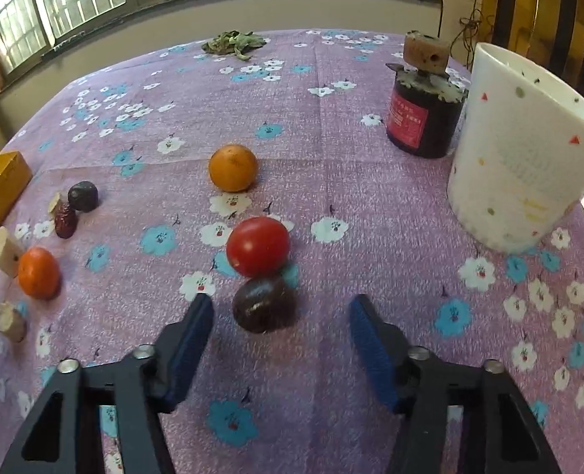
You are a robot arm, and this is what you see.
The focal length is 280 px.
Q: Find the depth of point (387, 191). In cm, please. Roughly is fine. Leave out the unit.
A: 17
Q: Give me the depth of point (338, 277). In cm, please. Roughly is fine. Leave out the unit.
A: 14
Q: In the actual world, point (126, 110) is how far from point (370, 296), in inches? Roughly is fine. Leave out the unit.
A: 14
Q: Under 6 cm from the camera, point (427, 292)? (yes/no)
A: no
